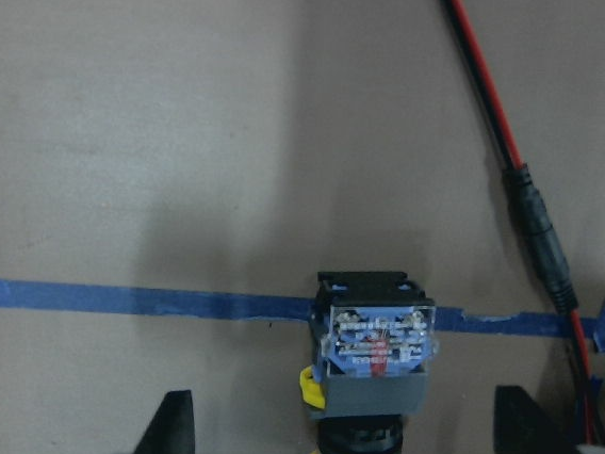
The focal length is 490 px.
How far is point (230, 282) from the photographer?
17.3 centimetres

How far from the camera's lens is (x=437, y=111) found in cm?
16.5

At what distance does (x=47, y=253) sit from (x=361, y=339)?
0.344 ft

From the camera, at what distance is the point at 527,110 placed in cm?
16.9

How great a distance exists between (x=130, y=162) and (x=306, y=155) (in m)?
0.056

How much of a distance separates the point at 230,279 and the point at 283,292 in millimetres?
20

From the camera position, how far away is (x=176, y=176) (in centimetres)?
15.9

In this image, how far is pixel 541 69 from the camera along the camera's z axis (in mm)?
165

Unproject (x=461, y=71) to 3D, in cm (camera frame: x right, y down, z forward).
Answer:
(5.2, -5.1, 16.2)

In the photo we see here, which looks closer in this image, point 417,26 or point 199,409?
point 417,26

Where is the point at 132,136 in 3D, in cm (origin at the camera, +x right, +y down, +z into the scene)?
(-5.3, -2.8, 15.4)

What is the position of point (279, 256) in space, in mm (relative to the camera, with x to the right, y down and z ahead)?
(-8, 10, 172)

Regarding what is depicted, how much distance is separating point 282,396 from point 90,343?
73 millimetres

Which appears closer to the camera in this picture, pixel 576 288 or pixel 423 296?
pixel 423 296

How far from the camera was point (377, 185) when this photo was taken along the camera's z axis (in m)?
0.170

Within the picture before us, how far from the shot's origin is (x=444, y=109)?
0.541ft

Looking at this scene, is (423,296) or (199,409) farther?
(199,409)

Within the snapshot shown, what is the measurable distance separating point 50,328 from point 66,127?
0.069 metres

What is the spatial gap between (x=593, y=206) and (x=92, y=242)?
0.586 ft

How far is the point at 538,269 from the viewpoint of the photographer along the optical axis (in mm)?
180

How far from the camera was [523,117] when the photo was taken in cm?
16.9
